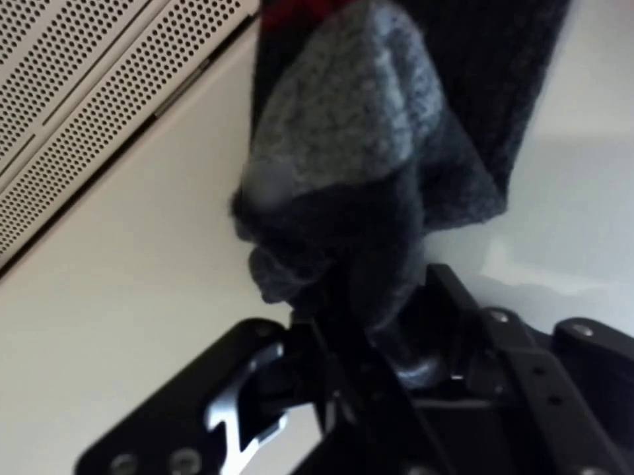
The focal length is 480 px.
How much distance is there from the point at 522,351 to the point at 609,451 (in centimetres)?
3.2

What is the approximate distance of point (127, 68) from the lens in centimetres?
29.6

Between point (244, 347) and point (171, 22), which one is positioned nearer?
point (244, 347)

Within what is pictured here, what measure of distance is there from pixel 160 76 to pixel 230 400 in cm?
25.3

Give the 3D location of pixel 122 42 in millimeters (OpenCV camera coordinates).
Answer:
(-116, -117, 287)

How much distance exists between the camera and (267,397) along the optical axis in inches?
4.67

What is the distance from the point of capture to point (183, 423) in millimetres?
88

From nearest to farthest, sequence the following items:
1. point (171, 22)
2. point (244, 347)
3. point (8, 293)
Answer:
1. point (244, 347)
2. point (171, 22)
3. point (8, 293)

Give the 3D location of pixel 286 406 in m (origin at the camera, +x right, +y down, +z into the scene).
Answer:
(-0.008, 0.042, 0.121)

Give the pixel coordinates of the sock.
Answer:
(342, 126)

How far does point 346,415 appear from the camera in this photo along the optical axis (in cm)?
9.0

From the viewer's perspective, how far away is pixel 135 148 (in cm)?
31.8

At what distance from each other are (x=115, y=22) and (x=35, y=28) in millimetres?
48

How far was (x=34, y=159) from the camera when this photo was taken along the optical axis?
328 mm

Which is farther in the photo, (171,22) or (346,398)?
(171,22)

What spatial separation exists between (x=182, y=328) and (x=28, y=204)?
0.15 metres

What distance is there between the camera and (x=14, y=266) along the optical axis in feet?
1.23

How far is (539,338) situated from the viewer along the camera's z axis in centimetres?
12.8
